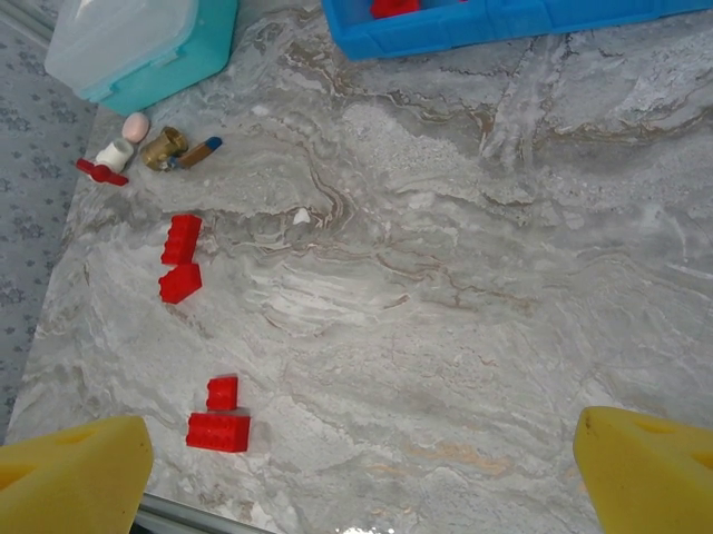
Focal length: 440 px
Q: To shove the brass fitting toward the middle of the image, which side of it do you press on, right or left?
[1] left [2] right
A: 1
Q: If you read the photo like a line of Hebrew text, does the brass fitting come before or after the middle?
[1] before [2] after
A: 2
